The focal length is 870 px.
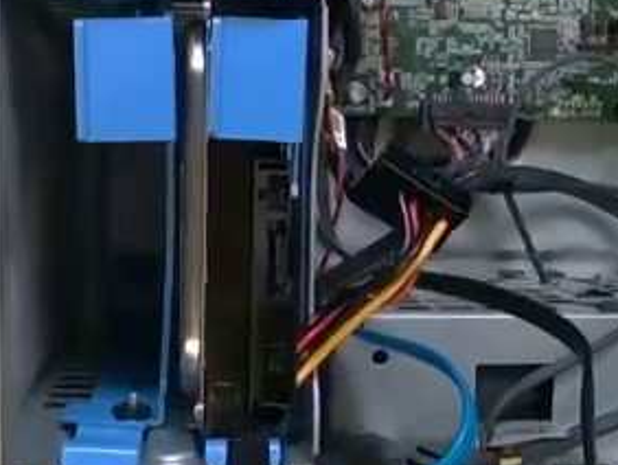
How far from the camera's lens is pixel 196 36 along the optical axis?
191 mm

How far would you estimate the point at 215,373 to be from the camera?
0.196 meters

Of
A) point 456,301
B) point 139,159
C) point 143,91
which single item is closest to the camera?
point 143,91

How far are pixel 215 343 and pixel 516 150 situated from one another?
19.7cm

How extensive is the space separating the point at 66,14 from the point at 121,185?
0.137m

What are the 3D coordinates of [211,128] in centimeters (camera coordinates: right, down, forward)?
(-2.1, -2.3, 18.7)

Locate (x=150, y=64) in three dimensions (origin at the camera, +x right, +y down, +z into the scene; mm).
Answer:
(-34, -36, 183)

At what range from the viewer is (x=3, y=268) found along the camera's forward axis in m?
0.182

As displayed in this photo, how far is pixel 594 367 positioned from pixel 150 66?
0.163 m

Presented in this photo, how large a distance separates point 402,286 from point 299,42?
0.057 metres

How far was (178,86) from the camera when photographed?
0.191m

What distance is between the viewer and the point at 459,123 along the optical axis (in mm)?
332

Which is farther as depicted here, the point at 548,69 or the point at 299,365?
the point at 548,69

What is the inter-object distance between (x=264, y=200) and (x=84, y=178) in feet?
0.485

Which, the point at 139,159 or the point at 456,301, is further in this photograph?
the point at 139,159

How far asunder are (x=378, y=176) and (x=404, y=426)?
0.096 metres

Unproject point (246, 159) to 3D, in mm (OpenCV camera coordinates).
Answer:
(-14, -16, 193)

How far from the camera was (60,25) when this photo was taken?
0.672ft

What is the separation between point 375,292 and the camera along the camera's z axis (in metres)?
0.188

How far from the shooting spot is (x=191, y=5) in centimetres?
19.3

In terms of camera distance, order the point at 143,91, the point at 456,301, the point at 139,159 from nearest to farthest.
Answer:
1. the point at 143,91
2. the point at 456,301
3. the point at 139,159

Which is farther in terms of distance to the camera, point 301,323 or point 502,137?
point 502,137

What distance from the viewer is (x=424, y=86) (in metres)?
0.333
